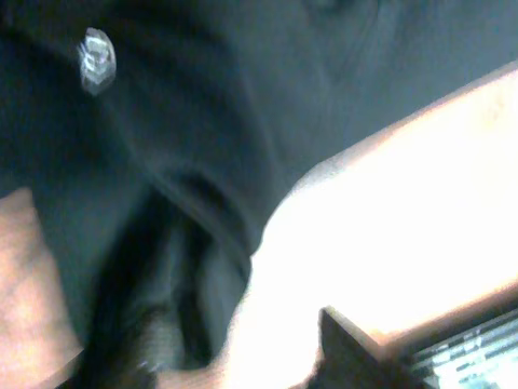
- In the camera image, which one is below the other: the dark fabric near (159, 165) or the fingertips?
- the fingertips
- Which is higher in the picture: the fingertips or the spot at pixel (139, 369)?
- the fingertips
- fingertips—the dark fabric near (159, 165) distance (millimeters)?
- roughly 94 mm
